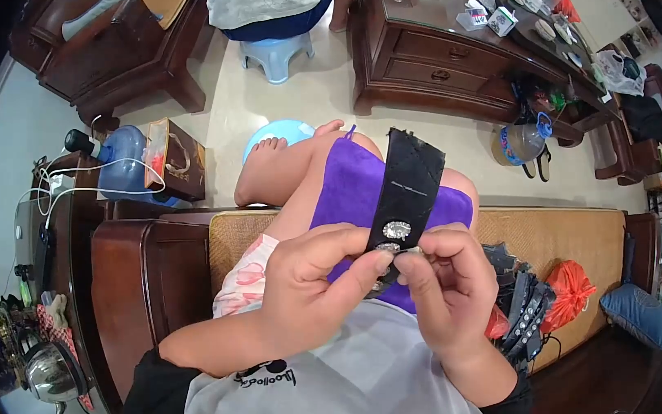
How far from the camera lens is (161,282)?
320 millimetres

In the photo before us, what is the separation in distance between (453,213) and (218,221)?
18.95 inches

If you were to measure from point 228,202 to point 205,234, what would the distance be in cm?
49.2

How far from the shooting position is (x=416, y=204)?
0.147 m

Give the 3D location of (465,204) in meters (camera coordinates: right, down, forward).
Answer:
(0.230, -0.006, 0.388)

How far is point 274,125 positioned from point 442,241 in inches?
28.01

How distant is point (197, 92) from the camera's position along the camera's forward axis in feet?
2.886

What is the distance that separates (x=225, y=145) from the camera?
97.7 cm

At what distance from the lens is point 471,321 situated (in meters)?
0.145

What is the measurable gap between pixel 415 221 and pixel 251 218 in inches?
17.34

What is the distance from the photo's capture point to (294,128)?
75.7cm

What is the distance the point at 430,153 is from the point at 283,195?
0.367m

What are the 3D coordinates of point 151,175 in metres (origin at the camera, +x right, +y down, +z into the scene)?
(-0.576, -0.108, 0.652)

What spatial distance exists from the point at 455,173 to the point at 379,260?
1.181 feet

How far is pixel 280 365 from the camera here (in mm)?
198

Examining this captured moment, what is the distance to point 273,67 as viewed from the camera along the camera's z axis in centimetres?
94.3

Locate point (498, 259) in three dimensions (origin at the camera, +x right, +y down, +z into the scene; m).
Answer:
(0.417, 0.126, 0.515)

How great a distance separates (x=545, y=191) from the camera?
1010mm
